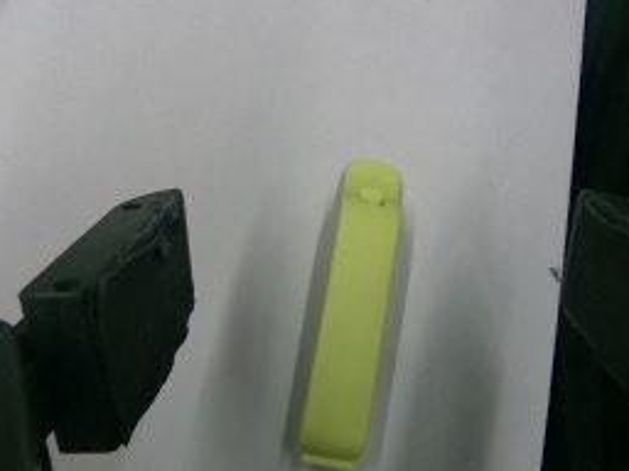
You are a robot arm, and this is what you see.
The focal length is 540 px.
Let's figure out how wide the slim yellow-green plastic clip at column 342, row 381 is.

0.5 inches.

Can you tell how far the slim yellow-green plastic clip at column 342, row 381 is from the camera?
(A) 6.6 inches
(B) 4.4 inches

B

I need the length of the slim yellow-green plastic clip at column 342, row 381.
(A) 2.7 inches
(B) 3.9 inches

A

